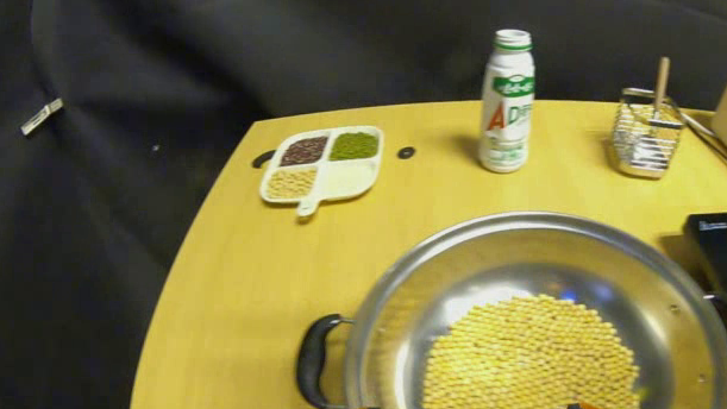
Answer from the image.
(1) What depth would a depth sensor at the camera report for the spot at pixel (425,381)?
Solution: 11.0 in
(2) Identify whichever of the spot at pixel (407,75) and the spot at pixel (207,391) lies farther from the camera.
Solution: The spot at pixel (407,75)
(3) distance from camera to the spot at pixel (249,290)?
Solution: 16.0 in
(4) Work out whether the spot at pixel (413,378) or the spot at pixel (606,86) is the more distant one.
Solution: The spot at pixel (606,86)
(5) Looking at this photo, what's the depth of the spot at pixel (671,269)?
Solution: 9.1 in
